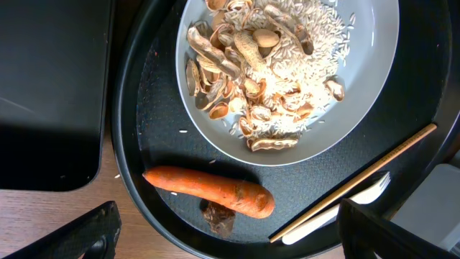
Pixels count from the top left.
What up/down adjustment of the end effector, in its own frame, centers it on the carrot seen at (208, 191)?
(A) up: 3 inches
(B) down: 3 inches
(B) down: 3 inches

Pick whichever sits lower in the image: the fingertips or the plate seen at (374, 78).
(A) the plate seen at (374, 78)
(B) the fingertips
(B) the fingertips

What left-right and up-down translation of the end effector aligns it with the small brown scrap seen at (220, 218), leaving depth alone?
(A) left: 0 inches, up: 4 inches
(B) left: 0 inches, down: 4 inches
(B) left: 0 inches, down: 4 inches

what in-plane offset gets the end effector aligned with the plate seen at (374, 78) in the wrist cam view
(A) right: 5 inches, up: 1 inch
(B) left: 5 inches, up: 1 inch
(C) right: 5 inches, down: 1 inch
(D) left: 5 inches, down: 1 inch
(A) right: 5 inches, up: 1 inch

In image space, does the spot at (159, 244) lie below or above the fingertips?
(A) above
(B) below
(B) below

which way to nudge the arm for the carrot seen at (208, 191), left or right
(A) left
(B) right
(A) left

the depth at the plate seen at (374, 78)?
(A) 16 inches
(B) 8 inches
(B) 8 inches

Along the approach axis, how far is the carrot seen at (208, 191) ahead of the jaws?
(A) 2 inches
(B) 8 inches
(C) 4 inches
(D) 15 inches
(C) 4 inches

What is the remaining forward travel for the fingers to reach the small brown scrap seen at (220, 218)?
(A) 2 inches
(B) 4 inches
(B) 4 inches

